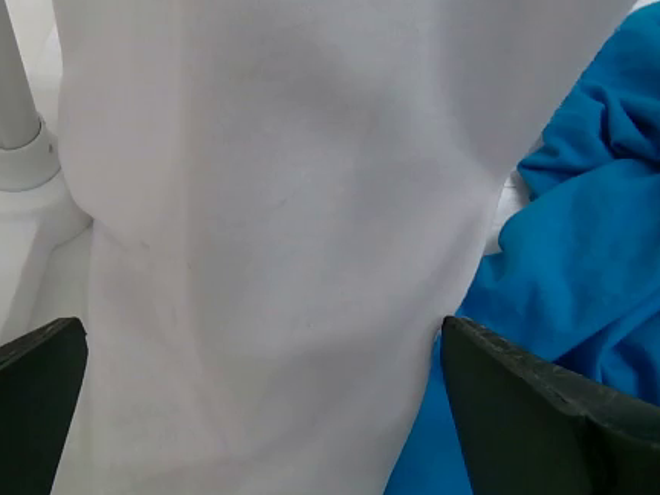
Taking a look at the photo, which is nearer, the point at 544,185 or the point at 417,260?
the point at 417,260

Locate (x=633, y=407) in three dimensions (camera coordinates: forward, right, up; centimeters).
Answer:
(9.0, 4.4, -2.4)

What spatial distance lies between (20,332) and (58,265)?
0.035 metres

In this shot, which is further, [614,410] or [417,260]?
[417,260]

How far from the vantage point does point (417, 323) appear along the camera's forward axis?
0.520 ft

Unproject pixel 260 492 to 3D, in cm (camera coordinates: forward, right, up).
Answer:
(19.3, -2.3, -8.1)

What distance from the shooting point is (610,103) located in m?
0.286

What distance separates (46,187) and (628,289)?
23.1 cm

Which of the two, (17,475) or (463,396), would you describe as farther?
(463,396)

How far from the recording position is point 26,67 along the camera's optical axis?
0.314 m

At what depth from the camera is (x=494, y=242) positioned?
27.7 centimetres

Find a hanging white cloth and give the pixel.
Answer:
(278,196)

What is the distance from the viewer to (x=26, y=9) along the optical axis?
0.342 m

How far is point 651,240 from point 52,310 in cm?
22.8

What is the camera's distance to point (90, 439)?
0.202 m

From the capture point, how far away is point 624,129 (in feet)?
0.901

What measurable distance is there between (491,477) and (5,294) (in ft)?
0.614

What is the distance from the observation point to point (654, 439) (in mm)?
74
